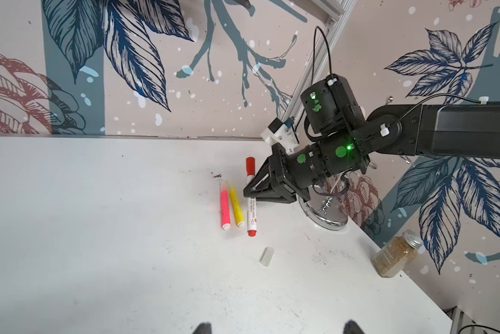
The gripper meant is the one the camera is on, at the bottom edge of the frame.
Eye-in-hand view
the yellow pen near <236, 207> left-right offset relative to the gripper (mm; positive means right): -83
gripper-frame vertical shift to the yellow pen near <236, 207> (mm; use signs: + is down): 163
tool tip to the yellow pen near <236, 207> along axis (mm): 378
